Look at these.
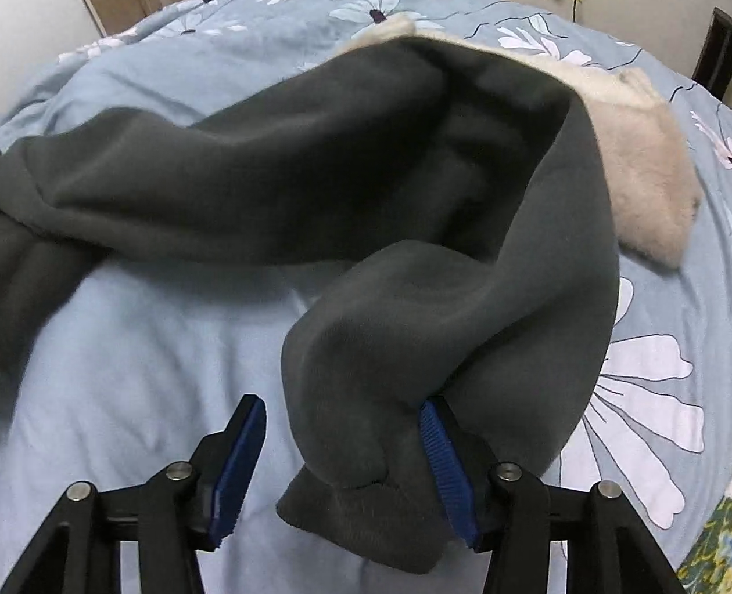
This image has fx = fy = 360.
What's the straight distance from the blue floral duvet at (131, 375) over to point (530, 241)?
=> 0.189 m.
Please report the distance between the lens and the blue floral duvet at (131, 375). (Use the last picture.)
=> 0.155 m.
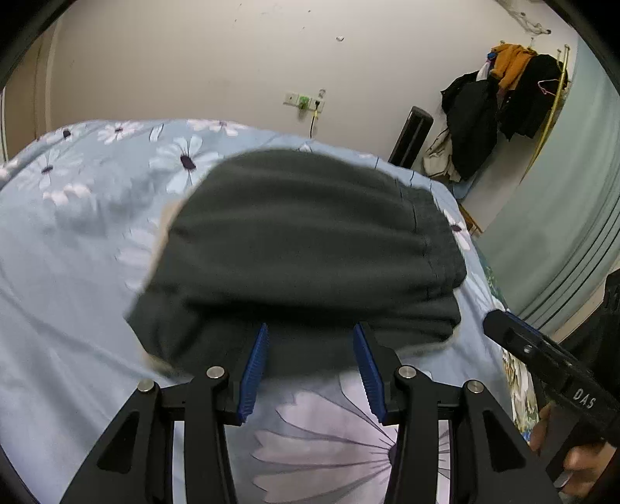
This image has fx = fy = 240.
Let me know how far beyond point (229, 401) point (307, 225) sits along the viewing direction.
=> 0.088 m.
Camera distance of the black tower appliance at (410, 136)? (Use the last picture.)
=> 1.188 m.
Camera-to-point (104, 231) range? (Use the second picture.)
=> 0.184 m.
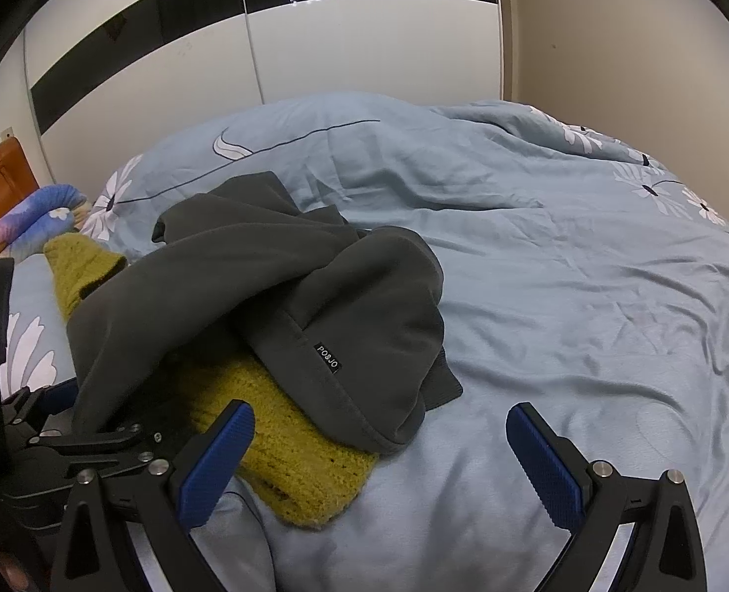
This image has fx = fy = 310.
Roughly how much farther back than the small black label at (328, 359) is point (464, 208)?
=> 0.191 m.
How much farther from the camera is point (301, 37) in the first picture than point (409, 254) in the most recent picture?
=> 0.113 m.
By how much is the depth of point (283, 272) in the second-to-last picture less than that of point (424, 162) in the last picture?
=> 0.238 m.
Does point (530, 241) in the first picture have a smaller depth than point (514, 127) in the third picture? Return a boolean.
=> True
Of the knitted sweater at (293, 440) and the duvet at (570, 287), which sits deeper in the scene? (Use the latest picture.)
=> The duvet.
